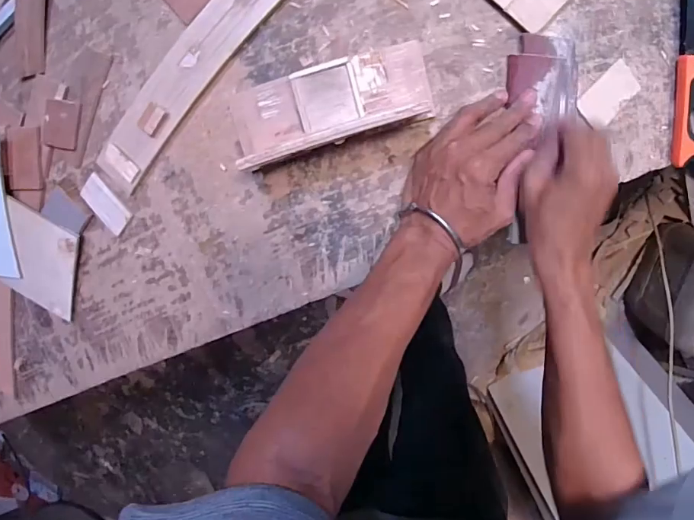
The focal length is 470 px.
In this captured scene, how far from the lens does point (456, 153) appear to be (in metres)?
0.37

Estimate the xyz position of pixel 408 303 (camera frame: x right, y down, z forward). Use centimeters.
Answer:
(4.5, 3.2, 34.7)

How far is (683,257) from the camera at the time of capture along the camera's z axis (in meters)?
0.89

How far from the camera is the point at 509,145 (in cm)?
37.0

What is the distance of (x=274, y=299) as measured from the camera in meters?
0.46

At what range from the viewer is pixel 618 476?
0.29m

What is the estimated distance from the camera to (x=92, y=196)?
1.422 ft

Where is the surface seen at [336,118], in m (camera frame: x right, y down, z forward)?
(-0.012, -0.117, 0.381)

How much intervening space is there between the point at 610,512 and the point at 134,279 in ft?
1.59

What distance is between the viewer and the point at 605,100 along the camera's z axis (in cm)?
38.2

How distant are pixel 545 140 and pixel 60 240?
0.50m

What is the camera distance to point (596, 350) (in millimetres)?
330

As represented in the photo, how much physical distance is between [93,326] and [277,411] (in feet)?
1.10

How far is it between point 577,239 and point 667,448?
810 mm

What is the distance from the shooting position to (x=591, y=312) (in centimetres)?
34.2

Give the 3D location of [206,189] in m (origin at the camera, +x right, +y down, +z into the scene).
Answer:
(-0.136, -0.065, 0.433)

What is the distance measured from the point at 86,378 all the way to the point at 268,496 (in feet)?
1.30
